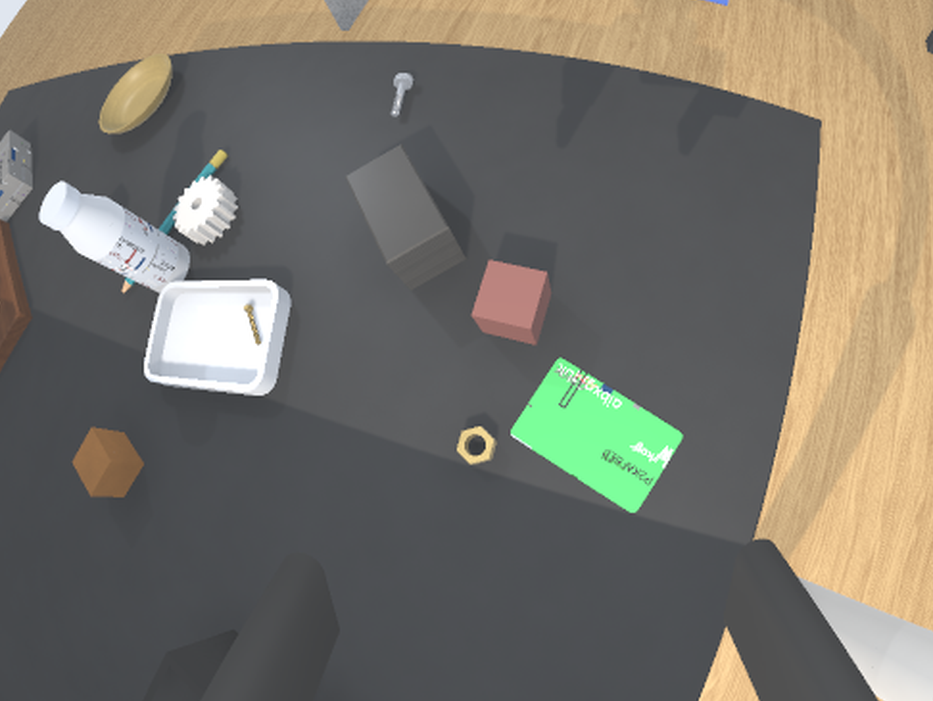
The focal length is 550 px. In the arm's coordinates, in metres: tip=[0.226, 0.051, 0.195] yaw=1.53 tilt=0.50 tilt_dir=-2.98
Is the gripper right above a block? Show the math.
Block: pixel (404, 217)
Spot straight below the gripper: (573, 515)
Error right in the image ≈ -0.086 m
Error up in the image ≈ 0.169 m
Image right, in the arm's axes = (cos(yaw), sin(yaw)) = (cos(1.53), sin(1.53)) = (0.041, 0.999)
Image up, in the arm's axes = (-sin(yaw), cos(yaw)) = (-0.999, 0.041)
Move = error right × image right + error up × image up = -0.086 × (0.041, 0.999) + 0.169 × (-0.999, 0.041) = (-0.172, -0.079) m
Target = tip + move = (0.226, 0.051) + (-0.172, -0.079) = (0.054, -0.028) m
Distance to move = √((-0.172)² + (-0.079)²) = 0.189 m
Lined up (within 0.02 m)? 0.189 ≥ 0.02, so no
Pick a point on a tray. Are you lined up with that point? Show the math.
Tray: pixel (217, 337)
Spot straight below the gripper: (573, 515)
Error right in the image ≈ -0.244 m
Error up in the image ≈ 0.124 m
Image right, in the arm's axes = (cos(yaw), sin(yaw)) = (cos(1.53), sin(1.53)) = (0.041, 0.999)
Image up, in the arm's axes = (-sin(yaw), cos(yaw)) = (-0.999, 0.041)
Move = error right × image right + error up × image up = -0.244 × (0.041, 0.999) + 0.124 × (-0.999, 0.041) = (-0.134, -0.239) m
Target = tip + move = (0.226, 0.051) + (-0.134, -0.239) = (0.092, -0.188) m
Distance to move = √((-0.134)² + (-0.239)²) = 0.274 m
Lined up (within 0.02 m)? 0.274 ≥ 0.02, so no
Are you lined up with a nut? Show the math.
Nut: pixel (465, 444)
Spot straight below the gripper: (573, 515)
Error right in the image ≈ -0.060 m
Error up in the image ≈ 0.043 m
Image right, in the arm's axes = (cos(yaw), sin(yaw)) = (cos(1.53), sin(1.53)) = (0.041, 0.999)
Image up, in the arm's axes = (-sin(yaw), cos(yaw)) = (-0.999, 0.041)
Move = error right × image right + error up × image up = -0.060 × (0.041, 0.999) + 0.043 × (-0.999, 0.041) = (-0.045, -0.058) m
Target = tip + move = (0.226, 0.051) + (-0.045, -0.058) = (0.181, -0.007) m
Distance to move = √((-0.045)² + (-0.058)²) = 0.073 m
Lined up (within 0.02 m)? 0.073 ≥ 0.02, so no
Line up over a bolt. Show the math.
Bolt: pixel (252, 323)
Spot straight below the gripper: (573, 515)
Error right in the image ≈ -0.210 m
Error up in the image ≈ 0.129 m
Image right, in the arm's axes = (cos(yaw), sin(yaw)) = (cos(1.53), sin(1.53)) = (0.041, 0.999)
Image up, in the arm's axes = (-sin(yaw), cos(yaw)) = (-0.999, 0.041)
Move = error right × image right + error up × image up = -0.210 × (0.041, 0.999) + 0.129 × (-0.999, 0.041) = (-0.137, -0.205) m
Target = tip + move = (0.226, 0.051) + (-0.137, -0.205) = (0.089, -0.154) m
Distance to move = √((-0.137)² + (-0.205)²) = 0.247 m
Already lined up (within 0.02 m)? 0.247 ≥ 0.02, so no
